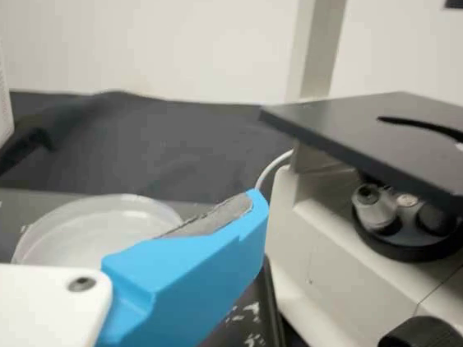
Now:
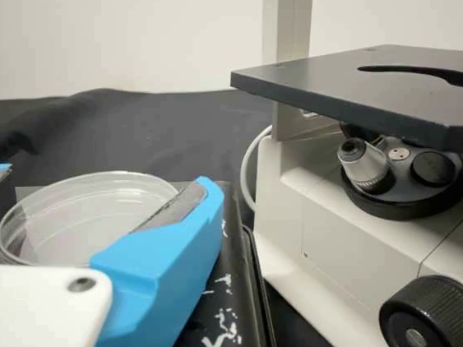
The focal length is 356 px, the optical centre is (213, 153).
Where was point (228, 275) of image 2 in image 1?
[256, 303]
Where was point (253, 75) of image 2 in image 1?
[280, 114]
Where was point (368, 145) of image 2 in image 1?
[381, 192]
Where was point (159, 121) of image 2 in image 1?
[172, 129]
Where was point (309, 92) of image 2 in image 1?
[333, 139]
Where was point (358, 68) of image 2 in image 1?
[377, 118]
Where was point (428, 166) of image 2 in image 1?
[433, 216]
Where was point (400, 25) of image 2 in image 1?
[413, 60]
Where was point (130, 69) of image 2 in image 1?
[147, 74]
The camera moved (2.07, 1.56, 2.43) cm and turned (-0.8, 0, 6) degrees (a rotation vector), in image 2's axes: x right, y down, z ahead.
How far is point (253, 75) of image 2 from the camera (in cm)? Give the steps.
Same point in image 1: (280, 114)
Lens distortion: small
Without the rotation = (280, 114) rotated by (0.8, 0, -6) degrees = (275, 102)
Disparity in y = 102 - 75 = 27 px
Pixels from centre = 102 - 153 = -51 px
Depth = (focal length × move down - pixels from centre × move ahead) / disparity = (356 × 1.56 - (-51) × 2.43) / 27 = (555.36 - (-123.93)) / 27 = 679.29 / 27 = 25.2 cm
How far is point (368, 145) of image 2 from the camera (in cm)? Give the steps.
Same point in image 1: (381, 192)
Lens distortion: small
Without the rotation = (381, 192) rotated by (0.8, 0, -6) degrees = (384, 169)
Disparity in y = 169 - 145 = 24 px
Pixels from centre = 169 - 153 = 16 px
Depth = (focal length × move down - pixels from centre × move ahead) / disparity = (356 × 1.56 - 16 × 2.43) / 24 = (555.36 - 38.88) / 24 = 516.48 / 24 = 21.5 cm
